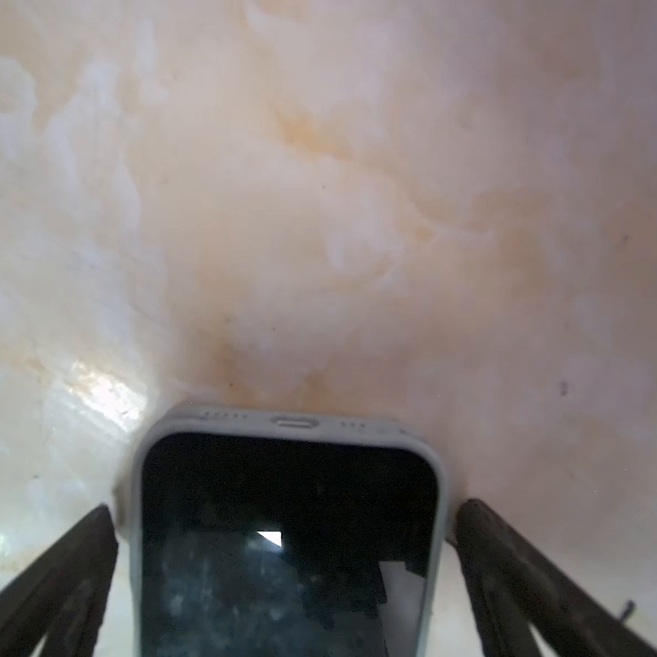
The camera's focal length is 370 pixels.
How far is the phone @ x=288, y=546 from my fingertips? roughly 0.2 inches
